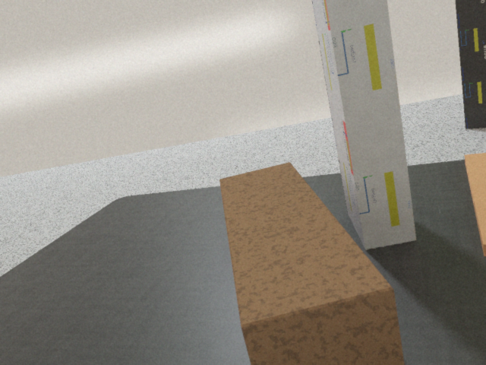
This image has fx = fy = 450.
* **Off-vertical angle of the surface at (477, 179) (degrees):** 90
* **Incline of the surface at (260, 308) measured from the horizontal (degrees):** 0
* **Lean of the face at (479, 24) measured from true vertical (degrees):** 0
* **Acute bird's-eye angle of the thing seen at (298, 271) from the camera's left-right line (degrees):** 85
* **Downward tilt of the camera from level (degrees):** 17
